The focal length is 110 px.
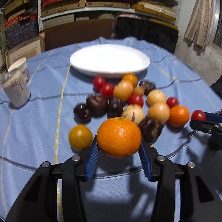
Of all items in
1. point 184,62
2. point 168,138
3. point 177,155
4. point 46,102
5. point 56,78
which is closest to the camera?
point 177,155

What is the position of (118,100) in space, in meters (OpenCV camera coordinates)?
(0.013, -0.019, 0.181)

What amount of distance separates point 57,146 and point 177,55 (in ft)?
6.34

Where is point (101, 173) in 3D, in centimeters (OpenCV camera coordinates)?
(-1.5, 8.7, 12.9)

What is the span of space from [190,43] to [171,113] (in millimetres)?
1673

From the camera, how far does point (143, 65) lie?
300 millimetres

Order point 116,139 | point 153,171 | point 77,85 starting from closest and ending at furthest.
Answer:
point 153,171
point 116,139
point 77,85

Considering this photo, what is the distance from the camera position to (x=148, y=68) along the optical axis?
1.065 ft

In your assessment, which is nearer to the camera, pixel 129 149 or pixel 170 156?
pixel 129 149

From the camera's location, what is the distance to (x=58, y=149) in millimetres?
148

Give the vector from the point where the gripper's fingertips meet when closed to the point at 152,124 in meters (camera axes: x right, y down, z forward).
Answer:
(0.052, -0.017, 0.014)

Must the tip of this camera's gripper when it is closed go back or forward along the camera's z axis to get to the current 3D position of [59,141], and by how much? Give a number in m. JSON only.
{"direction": "forward", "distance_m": 0.027}

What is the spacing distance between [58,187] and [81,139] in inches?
3.30

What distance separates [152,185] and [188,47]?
179.9 centimetres

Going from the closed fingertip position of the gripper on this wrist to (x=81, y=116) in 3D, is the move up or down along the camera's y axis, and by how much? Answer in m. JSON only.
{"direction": "up", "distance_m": 0.028}

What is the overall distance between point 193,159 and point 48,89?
0.36 m

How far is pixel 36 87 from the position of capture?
0.25m

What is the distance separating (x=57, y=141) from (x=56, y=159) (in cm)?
3.1

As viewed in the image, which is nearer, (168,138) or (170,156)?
(170,156)

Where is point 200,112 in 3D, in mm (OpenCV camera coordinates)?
(144, 2, 125)

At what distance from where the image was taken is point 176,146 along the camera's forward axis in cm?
15.2

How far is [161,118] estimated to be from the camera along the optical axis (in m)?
0.15

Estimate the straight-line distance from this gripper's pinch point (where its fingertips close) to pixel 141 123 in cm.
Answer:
4.1

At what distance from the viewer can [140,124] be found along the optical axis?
144 mm

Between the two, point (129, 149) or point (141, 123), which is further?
point (141, 123)

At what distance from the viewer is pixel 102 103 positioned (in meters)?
0.18

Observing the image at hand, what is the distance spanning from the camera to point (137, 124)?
0.16 meters
